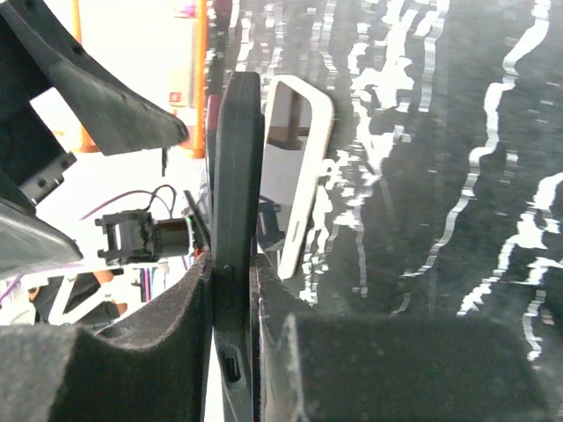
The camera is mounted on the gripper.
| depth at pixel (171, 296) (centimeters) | 9 |
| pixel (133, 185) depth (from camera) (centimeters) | 83 |
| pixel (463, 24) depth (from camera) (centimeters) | 16 |
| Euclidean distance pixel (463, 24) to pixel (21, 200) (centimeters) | 23 |
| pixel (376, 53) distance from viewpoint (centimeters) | 21 |
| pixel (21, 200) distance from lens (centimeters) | 20 |
